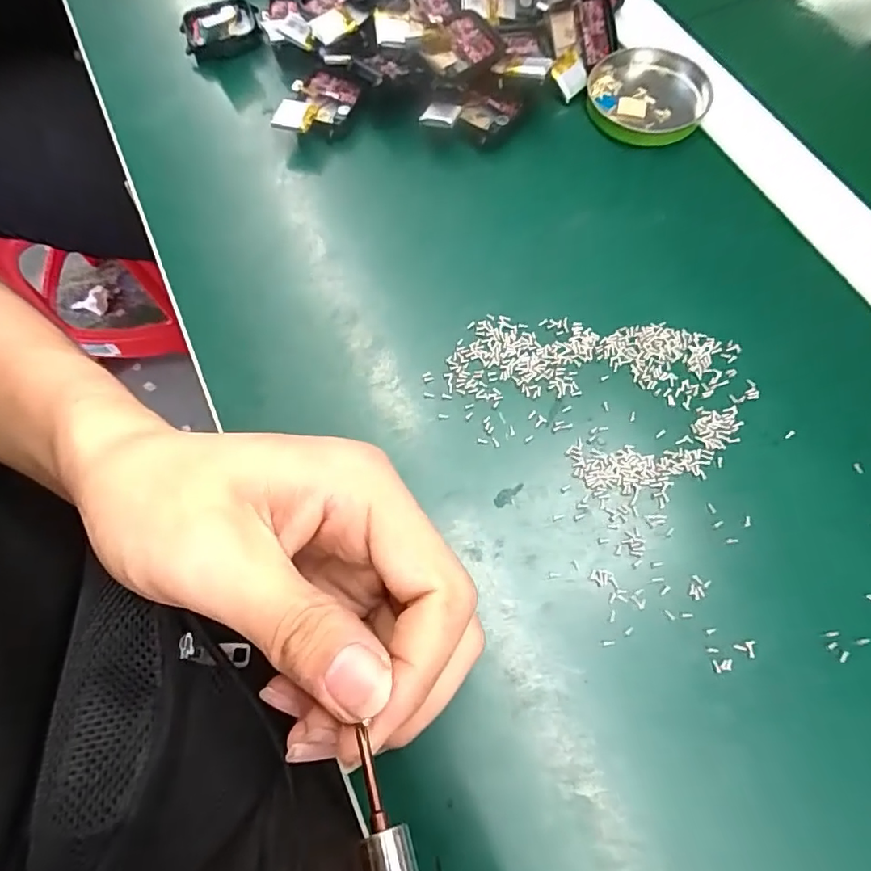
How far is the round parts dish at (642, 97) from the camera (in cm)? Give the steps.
Edge pixels: (586, 96), (713, 96)
Physical size ≈ 7.2 cm
Size in the image = 713 - 586 = 127 px
Focal length ≈ 530 px
Distance = focal length * physical size / size in the image = 530 * 7.2 / 127 = 30.0 cm
